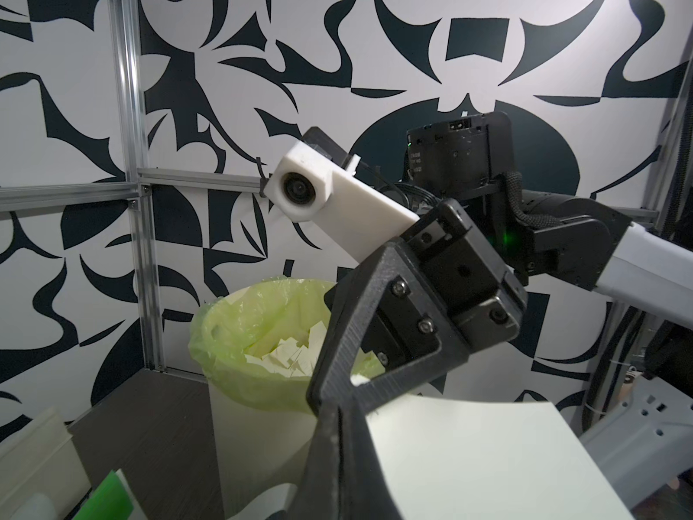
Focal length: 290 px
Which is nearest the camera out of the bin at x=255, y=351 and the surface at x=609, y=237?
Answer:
That's the surface at x=609, y=237.
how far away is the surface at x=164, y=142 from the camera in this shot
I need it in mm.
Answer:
Maybe 625 millimeters.
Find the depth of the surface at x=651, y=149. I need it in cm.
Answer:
Roughly 50.0 centimeters.
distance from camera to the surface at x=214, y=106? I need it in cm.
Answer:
Somewhere near 58.9 centimeters.
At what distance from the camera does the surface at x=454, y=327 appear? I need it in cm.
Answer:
14.9 centimeters, roughly.
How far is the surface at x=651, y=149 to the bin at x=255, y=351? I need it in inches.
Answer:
About 28.6 inches, straight-line.
